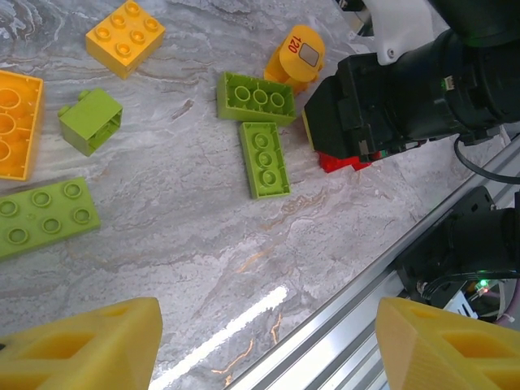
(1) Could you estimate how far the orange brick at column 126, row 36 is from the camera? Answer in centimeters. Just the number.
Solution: 22.5
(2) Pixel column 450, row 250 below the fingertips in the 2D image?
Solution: no
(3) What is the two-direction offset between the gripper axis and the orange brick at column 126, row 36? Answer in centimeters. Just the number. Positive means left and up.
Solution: 10.2, 7.7
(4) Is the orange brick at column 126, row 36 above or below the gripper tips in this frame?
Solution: above
